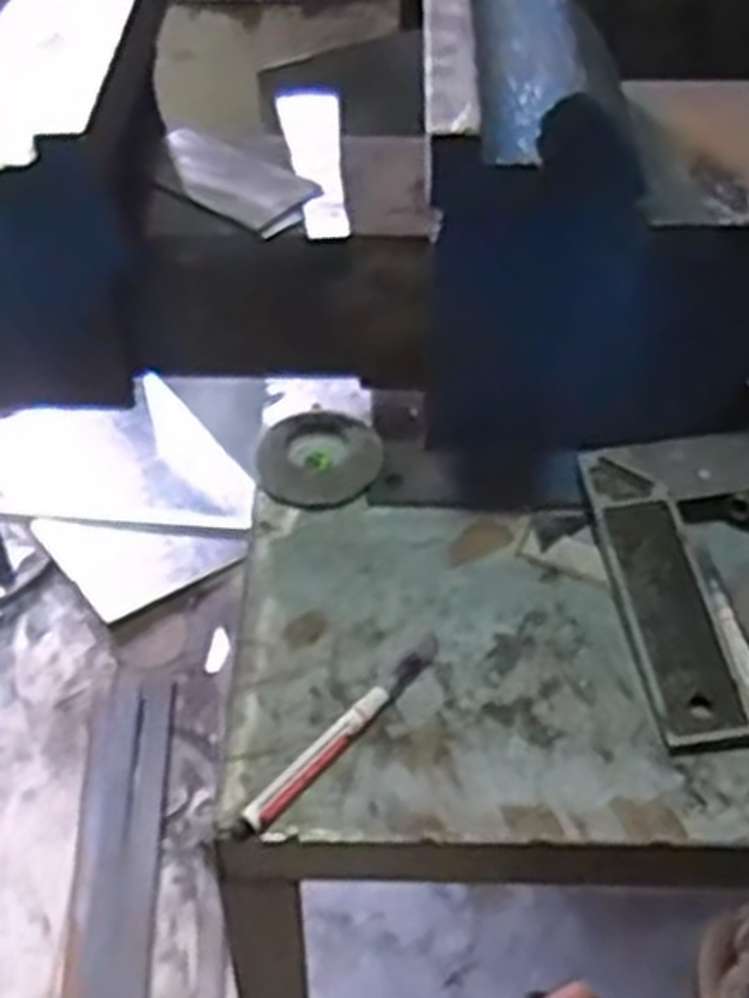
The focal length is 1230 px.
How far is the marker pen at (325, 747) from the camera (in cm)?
60.6
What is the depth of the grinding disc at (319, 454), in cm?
75.2
